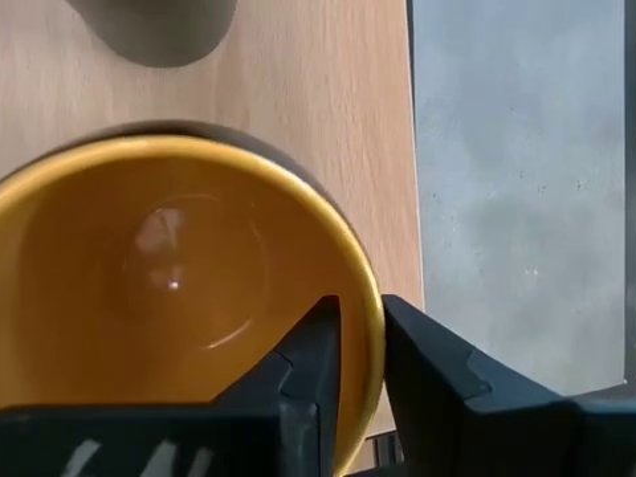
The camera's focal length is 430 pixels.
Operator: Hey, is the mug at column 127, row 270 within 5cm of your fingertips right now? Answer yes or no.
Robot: no
